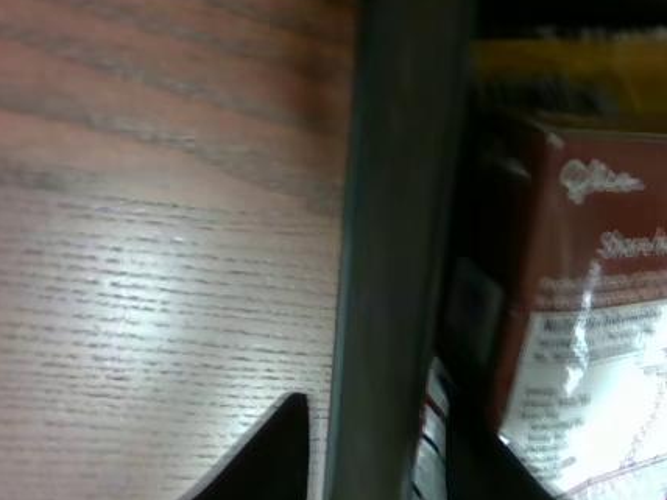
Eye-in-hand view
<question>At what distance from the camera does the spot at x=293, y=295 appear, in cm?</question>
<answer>15.9</answer>
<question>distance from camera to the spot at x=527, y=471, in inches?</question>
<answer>2.5</answer>
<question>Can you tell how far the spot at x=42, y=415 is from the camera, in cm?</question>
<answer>16.6</answer>
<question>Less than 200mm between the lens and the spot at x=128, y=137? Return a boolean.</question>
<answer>true</answer>
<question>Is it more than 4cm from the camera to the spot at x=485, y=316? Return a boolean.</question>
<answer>true</answer>
